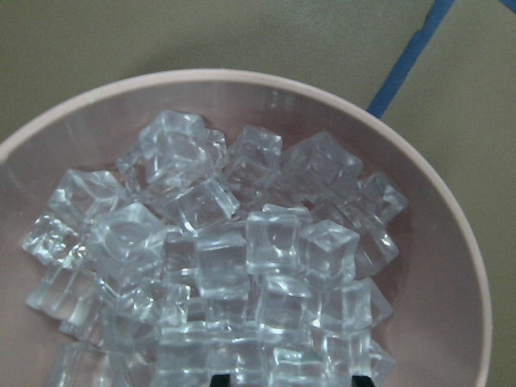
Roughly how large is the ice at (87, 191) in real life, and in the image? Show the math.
True span ≈ 2.8 cm
Endpoints: (54, 214), (113, 175)
Apparent span = √((113 − 54)² + (214 − 175)²) = 71 px
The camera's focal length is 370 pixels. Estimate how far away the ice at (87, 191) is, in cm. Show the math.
Distance from the camera = focal length × true span / apparent span = 370 × 2.8 / 71 = 14.6 cm
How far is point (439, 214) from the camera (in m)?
0.134
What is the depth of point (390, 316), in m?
0.187
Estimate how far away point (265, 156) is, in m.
0.163
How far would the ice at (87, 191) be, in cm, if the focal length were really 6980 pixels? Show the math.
Distance from the camera = focal length × true span / apparent span = 6980 × 2.8 / 71 = 275.3 cm
